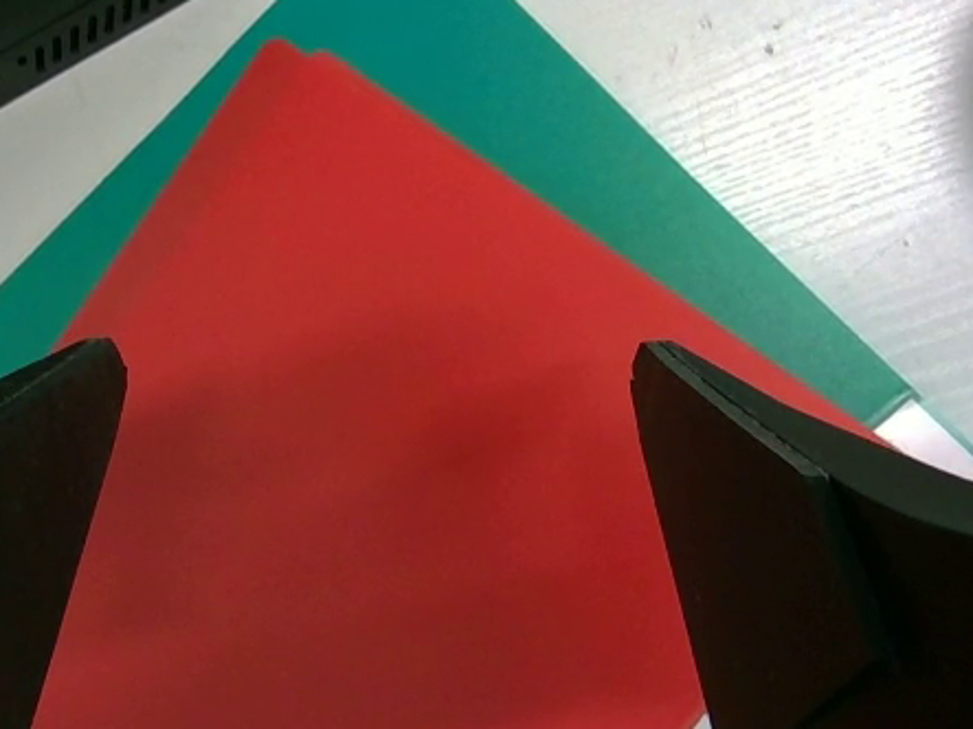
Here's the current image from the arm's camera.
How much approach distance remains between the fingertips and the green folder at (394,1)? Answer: 13.7 centimetres.
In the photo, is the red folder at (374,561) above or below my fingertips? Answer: Below.
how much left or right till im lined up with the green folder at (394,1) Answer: Right: 0.2 centimetres.
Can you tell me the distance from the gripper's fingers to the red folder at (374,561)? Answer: 10.3 centimetres.
